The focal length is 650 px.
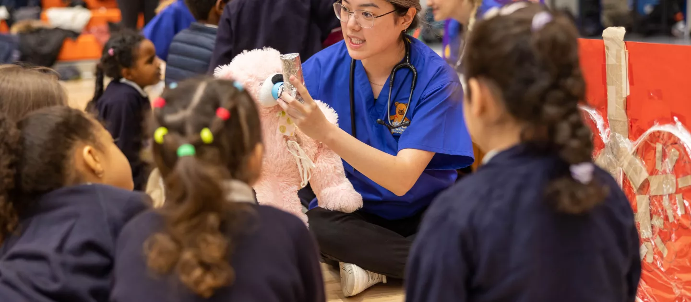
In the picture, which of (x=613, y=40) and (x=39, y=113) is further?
(x=613, y=40)

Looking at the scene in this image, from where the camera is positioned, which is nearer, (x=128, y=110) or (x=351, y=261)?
(x=351, y=261)

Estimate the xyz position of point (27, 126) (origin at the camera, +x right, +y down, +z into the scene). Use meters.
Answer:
(-0.59, -0.05, 1.21)

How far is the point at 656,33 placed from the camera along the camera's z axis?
6934mm

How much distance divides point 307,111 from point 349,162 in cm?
22

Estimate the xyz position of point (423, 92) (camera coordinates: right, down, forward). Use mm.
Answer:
(216, -162, 1782)

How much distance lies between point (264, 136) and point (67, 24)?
18.5 feet

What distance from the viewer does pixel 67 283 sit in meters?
1.11

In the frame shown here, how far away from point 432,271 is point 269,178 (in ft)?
2.97

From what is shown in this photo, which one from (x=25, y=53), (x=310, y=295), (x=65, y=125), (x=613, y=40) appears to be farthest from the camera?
(x=25, y=53)

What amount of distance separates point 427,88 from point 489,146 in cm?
84

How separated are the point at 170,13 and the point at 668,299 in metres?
2.68

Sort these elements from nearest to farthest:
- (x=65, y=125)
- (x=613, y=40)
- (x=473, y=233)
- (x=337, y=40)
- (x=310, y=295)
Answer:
(x=473, y=233), (x=310, y=295), (x=65, y=125), (x=613, y=40), (x=337, y=40)

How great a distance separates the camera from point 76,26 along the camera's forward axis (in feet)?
21.6

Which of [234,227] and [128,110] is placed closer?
[234,227]

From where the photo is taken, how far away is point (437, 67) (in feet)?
5.92

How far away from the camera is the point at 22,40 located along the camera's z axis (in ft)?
19.3

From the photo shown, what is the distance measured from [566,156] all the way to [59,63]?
680 cm

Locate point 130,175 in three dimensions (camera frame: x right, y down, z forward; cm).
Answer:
(-47, 5, 140)

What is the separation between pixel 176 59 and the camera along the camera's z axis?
298 centimetres

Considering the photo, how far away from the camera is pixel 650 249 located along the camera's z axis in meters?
1.63

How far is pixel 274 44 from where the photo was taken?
2508mm

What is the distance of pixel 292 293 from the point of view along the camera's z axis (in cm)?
96
